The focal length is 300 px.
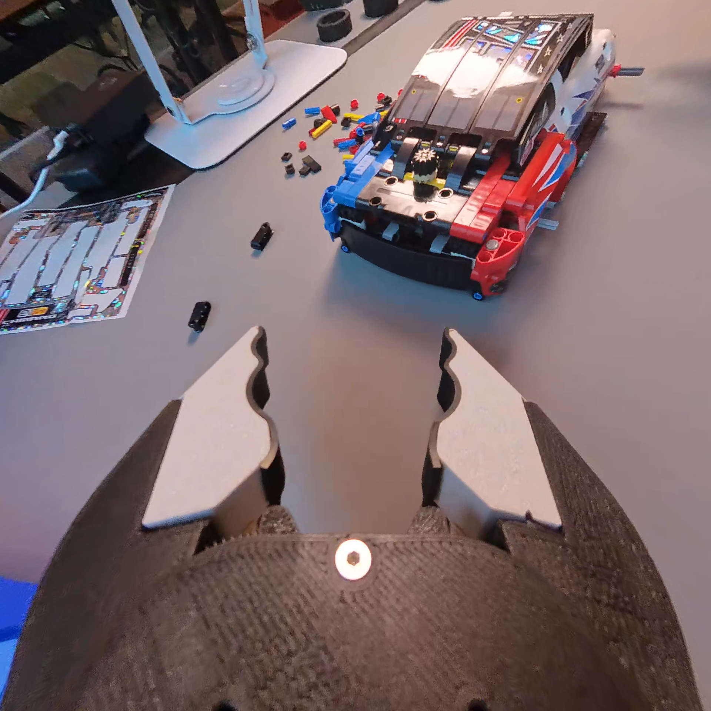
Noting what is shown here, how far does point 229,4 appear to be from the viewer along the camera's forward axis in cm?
246.6

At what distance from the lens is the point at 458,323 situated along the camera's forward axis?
0.565 feet

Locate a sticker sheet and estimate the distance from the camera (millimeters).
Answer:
[73, 261], 278 millimeters

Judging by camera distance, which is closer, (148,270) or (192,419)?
(192,419)

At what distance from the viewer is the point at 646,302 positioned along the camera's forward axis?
154 mm

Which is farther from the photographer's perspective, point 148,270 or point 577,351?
point 148,270

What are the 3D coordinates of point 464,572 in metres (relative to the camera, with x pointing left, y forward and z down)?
(-0.018, 0.049, 0.035)

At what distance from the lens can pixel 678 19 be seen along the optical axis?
0.243m

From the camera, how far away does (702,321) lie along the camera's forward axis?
5.67 inches

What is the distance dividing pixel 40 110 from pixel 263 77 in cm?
395.7

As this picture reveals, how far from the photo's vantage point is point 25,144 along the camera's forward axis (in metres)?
2.394

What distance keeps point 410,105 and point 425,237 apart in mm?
70

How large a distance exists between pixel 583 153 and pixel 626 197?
4.4cm

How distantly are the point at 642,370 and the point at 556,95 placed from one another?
0.143 m

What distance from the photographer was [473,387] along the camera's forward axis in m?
0.094

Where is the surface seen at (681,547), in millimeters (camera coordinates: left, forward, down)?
(-123, 112, 72)

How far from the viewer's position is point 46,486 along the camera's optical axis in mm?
184

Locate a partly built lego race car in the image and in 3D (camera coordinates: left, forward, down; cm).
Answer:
[461, 161], at (-5.3, 15.0, -9.7)

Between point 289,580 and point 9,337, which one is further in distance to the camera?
point 9,337
